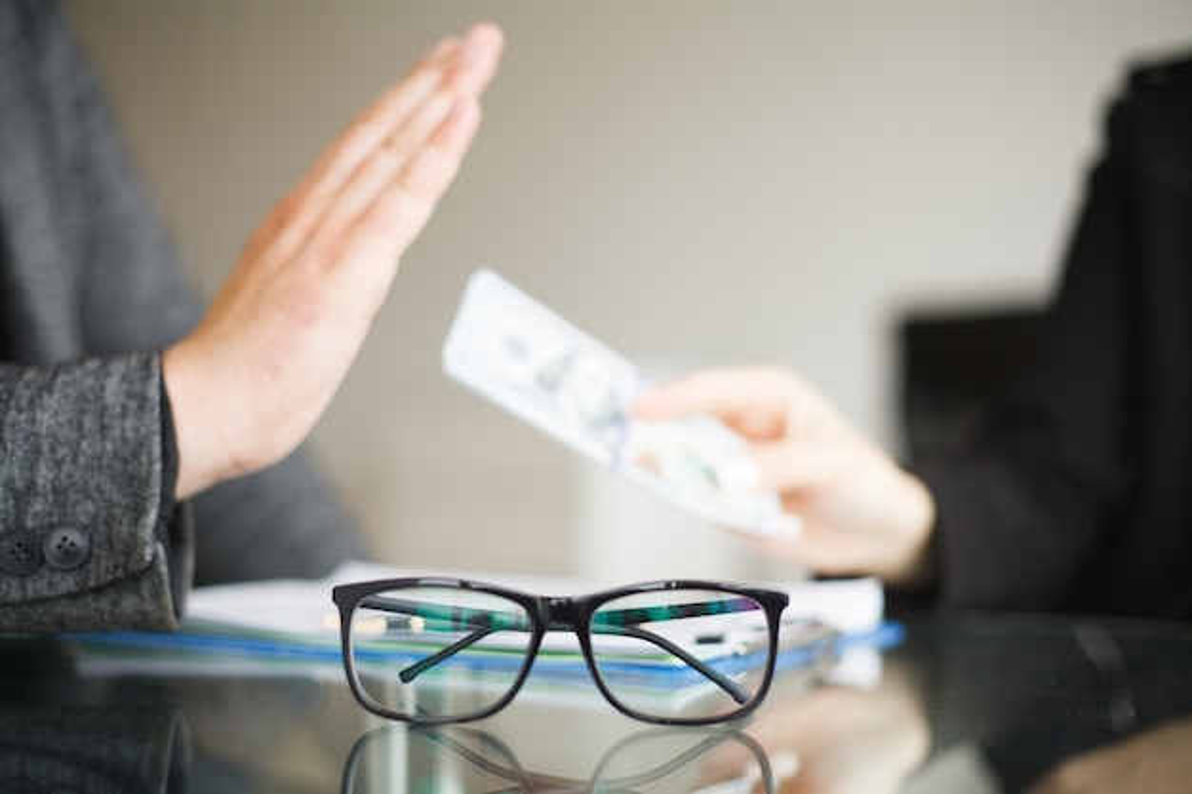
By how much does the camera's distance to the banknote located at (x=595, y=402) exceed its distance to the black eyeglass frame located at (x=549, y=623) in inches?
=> 6.9
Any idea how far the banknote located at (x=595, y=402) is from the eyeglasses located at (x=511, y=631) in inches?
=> 7.3
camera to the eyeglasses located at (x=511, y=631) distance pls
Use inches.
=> 18.5
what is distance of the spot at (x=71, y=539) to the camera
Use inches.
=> 19.1
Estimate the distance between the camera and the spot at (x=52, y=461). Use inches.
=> 19.3
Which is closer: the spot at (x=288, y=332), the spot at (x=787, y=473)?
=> spot at (x=288, y=332)
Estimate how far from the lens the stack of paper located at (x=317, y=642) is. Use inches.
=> 21.3
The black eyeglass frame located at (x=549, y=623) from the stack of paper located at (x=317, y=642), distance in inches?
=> 4.3
